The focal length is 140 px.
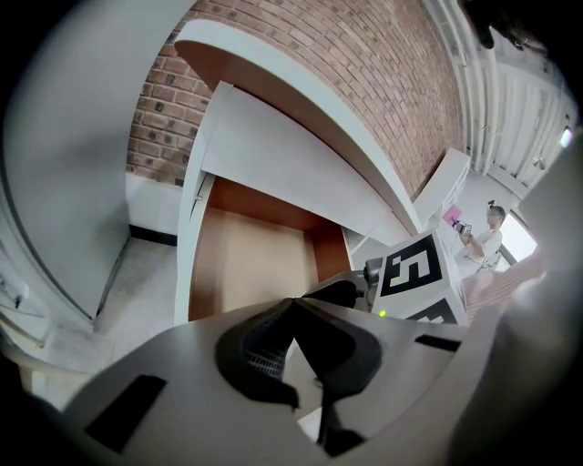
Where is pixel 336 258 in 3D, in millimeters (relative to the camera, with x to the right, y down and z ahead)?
(109, 57, 320)

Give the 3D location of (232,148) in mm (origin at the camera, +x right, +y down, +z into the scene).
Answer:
(-52, -76, 106)

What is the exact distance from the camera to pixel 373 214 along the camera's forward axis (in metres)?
0.236

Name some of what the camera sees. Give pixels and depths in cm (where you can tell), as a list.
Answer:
- brick wall [364,55]
- drawer [250,265]: 25.1 cm

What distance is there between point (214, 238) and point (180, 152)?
549 millimetres

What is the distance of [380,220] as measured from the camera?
0.862 ft

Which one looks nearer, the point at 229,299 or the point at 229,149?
the point at 229,149

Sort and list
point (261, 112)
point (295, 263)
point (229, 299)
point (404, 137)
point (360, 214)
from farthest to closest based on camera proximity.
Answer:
point (404, 137), point (295, 263), point (360, 214), point (229, 299), point (261, 112)

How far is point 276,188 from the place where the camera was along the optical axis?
5.88 inches

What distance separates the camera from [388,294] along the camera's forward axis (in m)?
0.094

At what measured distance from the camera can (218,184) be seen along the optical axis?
19.6 centimetres

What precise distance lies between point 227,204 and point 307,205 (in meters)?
0.155

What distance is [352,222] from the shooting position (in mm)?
234

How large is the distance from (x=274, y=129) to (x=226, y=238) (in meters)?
0.198

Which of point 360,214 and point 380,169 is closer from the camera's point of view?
point 380,169

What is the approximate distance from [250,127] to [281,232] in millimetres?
249

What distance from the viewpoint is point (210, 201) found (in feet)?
0.745

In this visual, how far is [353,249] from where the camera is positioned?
0.303 m
